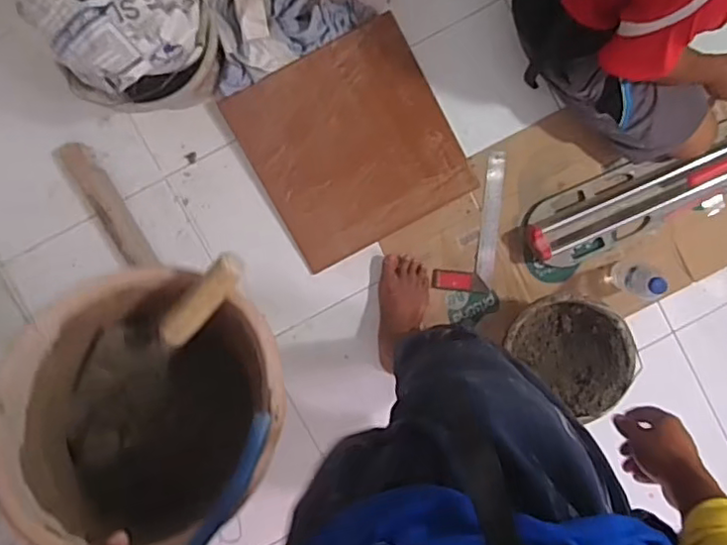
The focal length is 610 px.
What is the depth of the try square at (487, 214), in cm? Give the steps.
Edge pixels: (492, 153), (461, 292)
True span ≈ 30.5 cm
Span in the image = √((492 - 461)² + (292 - 153)²) = 142 px
Depth = focal length · true span / span in the image = 610 · 30.5 / 142 = 131.0 cm
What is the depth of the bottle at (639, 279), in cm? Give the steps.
Edge pixels: (611, 268), (669, 291)
True span ≈ 12.2 cm
Span in the image = √((669 - 611)² + (291 - 268)²) = 62 px
Depth = focal length · true span / span in the image = 610 · 12.2 / 62 = 120.0 cm
